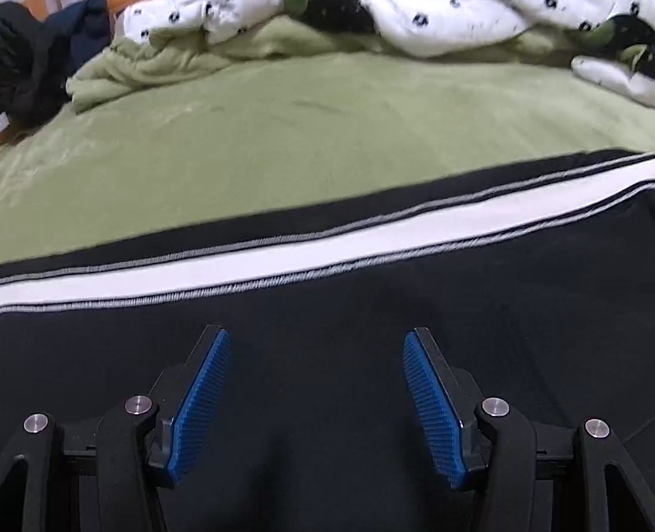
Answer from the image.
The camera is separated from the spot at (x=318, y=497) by six inches.
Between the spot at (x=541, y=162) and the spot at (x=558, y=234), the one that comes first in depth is the spot at (x=558, y=234).
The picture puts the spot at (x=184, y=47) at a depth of twenty-five inches.
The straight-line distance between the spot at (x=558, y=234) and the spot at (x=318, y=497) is nine inches.
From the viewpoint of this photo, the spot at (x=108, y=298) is ten inches away.
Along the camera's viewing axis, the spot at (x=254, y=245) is eleven inches out.
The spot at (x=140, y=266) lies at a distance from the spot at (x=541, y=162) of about fourteen inches.
